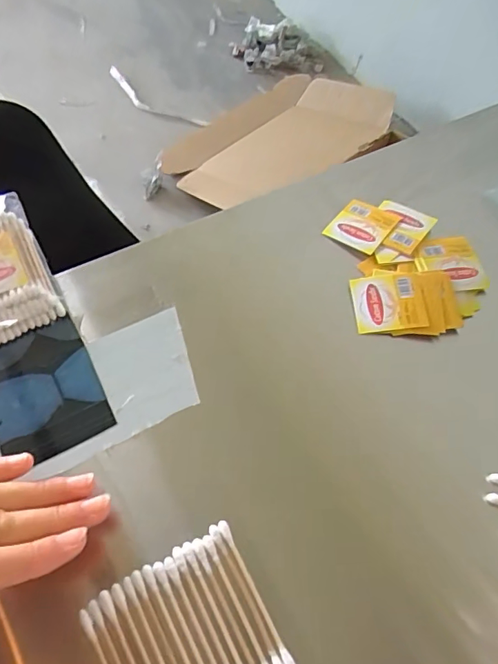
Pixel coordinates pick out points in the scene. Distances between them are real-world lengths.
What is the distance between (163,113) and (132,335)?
37.78 inches

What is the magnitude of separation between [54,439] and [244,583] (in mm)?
126

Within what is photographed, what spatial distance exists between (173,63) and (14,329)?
1145 mm

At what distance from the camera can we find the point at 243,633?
0.731 ft

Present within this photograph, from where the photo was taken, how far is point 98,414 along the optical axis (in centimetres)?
27.6

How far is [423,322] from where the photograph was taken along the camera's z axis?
0.304 m

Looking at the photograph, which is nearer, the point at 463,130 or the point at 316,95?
the point at 463,130

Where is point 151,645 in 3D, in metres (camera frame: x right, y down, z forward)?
(-0.044, 0.140, 0.220)

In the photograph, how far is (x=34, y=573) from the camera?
20.9 centimetres

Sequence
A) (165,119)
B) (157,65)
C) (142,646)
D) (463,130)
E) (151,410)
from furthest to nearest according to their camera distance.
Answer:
1. (157,65)
2. (165,119)
3. (463,130)
4. (151,410)
5. (142,646)

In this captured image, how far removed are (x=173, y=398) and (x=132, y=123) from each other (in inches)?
38.36

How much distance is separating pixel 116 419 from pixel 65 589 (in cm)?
33.4

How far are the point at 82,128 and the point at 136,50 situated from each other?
32.5cm

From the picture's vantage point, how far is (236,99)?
1.150 meters

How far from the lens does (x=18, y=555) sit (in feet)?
0.684

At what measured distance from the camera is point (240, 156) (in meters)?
1.104

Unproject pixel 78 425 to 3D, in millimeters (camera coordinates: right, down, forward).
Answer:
(-95, 52, 272)

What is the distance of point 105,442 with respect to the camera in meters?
0.268

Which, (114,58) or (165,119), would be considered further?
(114,58)

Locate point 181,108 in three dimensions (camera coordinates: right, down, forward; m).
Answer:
(-0.155, -0.508, 1.116)

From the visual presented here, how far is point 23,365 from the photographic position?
0.958 feet

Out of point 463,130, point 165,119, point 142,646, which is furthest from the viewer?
point 165,119

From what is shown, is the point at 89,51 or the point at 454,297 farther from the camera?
the point at 89,51
